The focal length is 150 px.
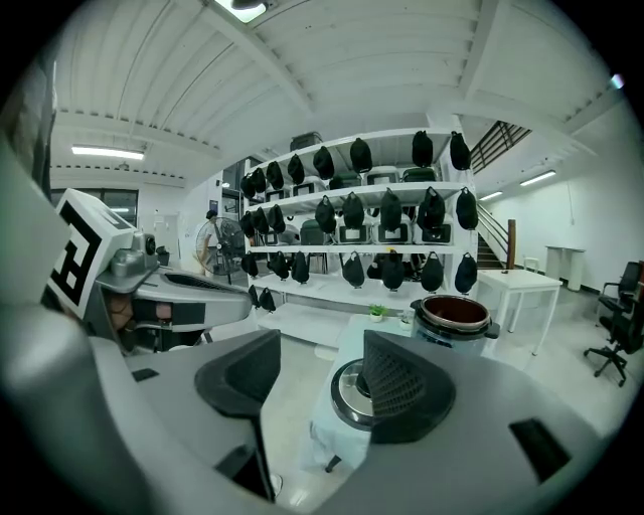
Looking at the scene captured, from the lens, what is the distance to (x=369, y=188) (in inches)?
38.34

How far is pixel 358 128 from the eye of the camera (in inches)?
64.63

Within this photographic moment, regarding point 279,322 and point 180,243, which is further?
point 180,243

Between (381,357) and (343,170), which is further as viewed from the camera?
(343,170)

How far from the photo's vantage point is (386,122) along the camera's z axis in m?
1.459

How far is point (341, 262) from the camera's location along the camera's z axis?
2592mm

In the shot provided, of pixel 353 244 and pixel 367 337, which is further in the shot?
pixel 353 244

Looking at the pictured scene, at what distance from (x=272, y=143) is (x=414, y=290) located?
2788 mm

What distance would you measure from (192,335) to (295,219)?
6.518ft

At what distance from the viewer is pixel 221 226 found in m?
1.876

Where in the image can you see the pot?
[454, 321]

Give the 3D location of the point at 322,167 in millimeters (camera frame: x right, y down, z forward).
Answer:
(17, -667, 1033)

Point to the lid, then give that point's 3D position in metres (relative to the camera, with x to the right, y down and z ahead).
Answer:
(347,395), at (0.074, 0.374, 0.321)

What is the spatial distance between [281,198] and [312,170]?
1.503ft

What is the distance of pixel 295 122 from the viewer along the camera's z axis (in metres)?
1.631

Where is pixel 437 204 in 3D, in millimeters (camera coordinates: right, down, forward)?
(702, -315, 752)

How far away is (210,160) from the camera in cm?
223.9

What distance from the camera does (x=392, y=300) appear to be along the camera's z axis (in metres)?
1.054

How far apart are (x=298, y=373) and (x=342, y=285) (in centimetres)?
88.8
